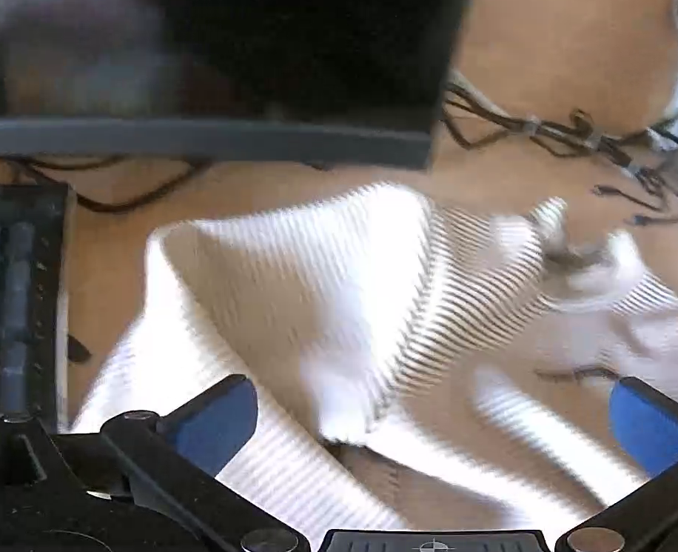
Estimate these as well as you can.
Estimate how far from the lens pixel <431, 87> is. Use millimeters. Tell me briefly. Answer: Around 223 mm.
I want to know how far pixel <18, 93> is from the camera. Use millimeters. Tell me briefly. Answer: Depth: 190 mm.
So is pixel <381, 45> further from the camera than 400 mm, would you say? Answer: No
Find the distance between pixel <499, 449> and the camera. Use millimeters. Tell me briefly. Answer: That's 219 mm.
